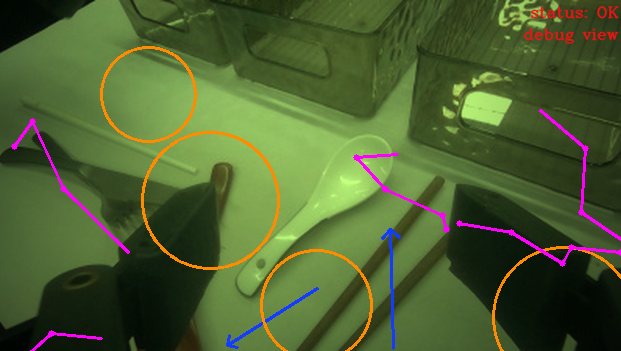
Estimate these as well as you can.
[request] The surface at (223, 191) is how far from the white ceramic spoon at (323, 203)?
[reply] Roughly 73 mm.
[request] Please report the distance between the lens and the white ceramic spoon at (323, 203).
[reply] Roughly 236 mm.
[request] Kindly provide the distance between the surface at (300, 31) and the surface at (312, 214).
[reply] Roughly 132 mm.
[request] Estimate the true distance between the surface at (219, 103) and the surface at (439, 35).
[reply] Roughly 194 mm.
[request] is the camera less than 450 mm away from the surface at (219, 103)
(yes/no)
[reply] Yes.
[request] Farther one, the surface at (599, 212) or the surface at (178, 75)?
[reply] The surface at (178, 75).
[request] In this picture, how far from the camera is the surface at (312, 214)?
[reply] Roughly 229 mm.
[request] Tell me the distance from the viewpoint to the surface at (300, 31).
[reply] Roughly 247 mm.
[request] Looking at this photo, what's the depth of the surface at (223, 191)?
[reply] Roughly 245 mm.
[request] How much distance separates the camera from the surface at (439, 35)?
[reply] Roughly 229 mm.
